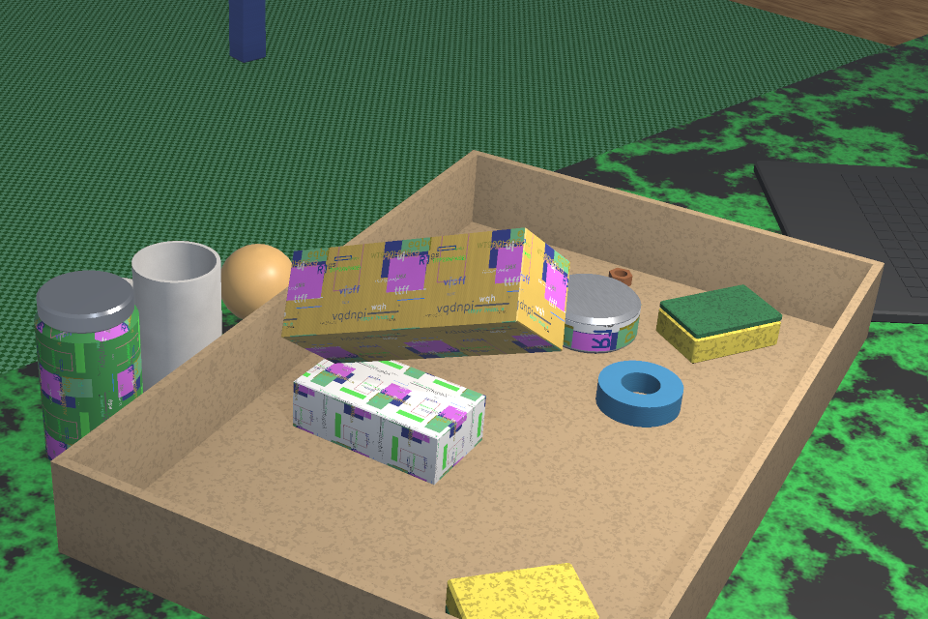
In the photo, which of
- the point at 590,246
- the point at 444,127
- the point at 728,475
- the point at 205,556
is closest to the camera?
the point at 205,556

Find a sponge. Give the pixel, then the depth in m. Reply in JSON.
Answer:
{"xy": [718, 323], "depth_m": 1.257}

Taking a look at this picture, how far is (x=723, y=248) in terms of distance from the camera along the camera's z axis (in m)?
1.341

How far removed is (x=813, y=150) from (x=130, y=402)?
0.933 m

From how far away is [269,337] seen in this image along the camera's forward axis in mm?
1159

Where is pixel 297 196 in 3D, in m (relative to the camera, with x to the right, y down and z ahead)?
(-0.324, -0.219, 2.889)

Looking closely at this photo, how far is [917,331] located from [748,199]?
0.908 ft

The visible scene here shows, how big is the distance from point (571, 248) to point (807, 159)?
1.253 feet

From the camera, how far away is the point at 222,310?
128.6cm

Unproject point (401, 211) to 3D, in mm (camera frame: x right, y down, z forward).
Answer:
(-55, -86, 1308)

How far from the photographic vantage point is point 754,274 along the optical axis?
4.390ft

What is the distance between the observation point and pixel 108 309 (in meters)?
1.013

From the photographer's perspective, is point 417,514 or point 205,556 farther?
point 417,514

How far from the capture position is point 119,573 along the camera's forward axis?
97.9 cm

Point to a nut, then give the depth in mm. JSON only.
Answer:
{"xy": [622, 276], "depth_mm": 1374}

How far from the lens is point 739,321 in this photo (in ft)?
4.140

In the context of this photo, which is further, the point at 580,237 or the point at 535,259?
the point at 580,237

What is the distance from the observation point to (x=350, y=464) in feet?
3.615

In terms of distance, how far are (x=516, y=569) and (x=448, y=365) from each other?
25.9cm
